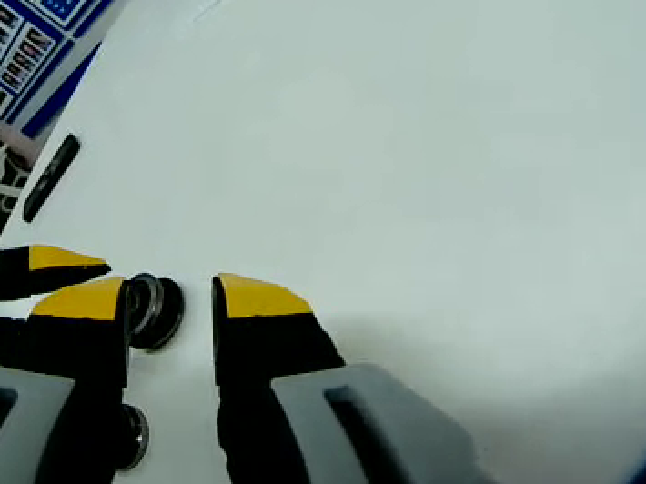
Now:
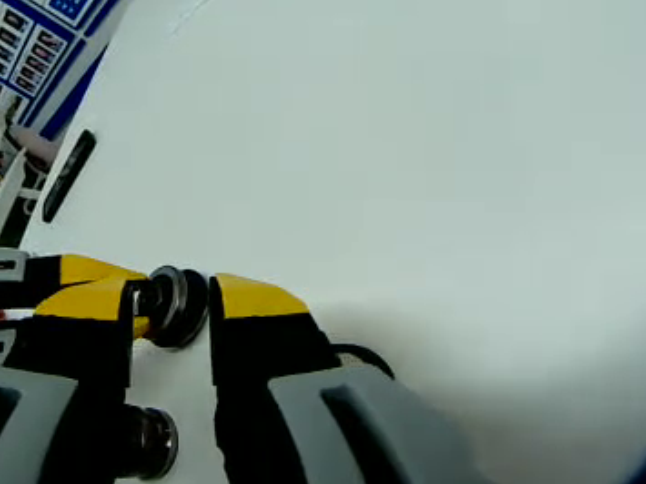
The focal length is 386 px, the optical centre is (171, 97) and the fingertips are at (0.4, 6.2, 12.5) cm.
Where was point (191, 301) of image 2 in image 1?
[167, 307]
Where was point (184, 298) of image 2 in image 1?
[160, 303]
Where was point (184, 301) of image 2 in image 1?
[160, 306]
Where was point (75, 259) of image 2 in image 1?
[42, 249]
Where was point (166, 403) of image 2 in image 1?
[139, 399]
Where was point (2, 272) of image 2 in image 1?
out of view
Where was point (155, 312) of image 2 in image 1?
[133, 315]
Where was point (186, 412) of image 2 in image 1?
[164, 409]
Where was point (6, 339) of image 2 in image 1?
out of view
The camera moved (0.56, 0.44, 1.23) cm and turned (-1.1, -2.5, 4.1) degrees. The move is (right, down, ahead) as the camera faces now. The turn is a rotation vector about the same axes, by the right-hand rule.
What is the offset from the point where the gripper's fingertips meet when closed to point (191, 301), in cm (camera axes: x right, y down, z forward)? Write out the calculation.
Same point in image 1: (167, 307)
Lens distortion: too large to triangulate
Depth by eye: about 16.7 cm
Right of the camera: about 1.0 cm
Down from the camera: about 9.8 cm
Offset = (right, down, depth) - fingertips = (1.0, 9.8, 16.7) - (0.4, 6.2, 12.5) = (0.6, 3.6, 4.2) cm
Between the fingers? no
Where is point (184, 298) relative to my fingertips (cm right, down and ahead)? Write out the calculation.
Same point in image 1: (160, 303)
Lens distortion: too large to triangulate
Depth by eye: about 16.7 cm
Right of the camera: about 0.6 cm
Down from the camera: about 9.6 cm
Offset = (right, down, depth) - fingertips = (0.6, 9.6, 16.7) - (0.4, 6.2, 12.5) = (0.2, 3.4, 4.2) cm
Between the fingers? no
